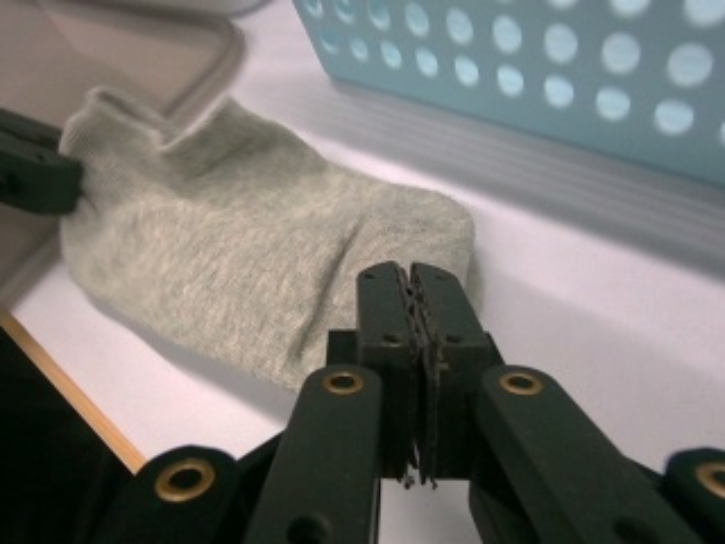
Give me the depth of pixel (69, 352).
Roughly 6.7 inches
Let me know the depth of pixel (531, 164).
Roughly 6.1 inches
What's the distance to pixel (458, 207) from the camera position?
Roughly 5.6 inches
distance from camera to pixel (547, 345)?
Roughly 4.9 inches
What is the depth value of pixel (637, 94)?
Roughly 4.8 inches
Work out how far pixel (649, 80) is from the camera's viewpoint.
Roughly 4.6 inches
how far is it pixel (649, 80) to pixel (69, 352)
Roughly 7.6 inches
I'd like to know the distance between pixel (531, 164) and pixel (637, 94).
Roughly 1.5 inches
